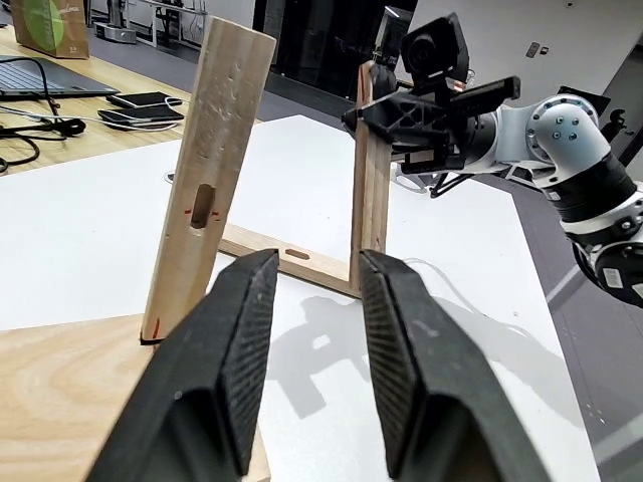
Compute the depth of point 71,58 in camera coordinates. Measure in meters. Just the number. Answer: 0.958
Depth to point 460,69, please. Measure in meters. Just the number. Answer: 0.218
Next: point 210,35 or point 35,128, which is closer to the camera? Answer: point 210,35
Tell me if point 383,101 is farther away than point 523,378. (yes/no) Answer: No.
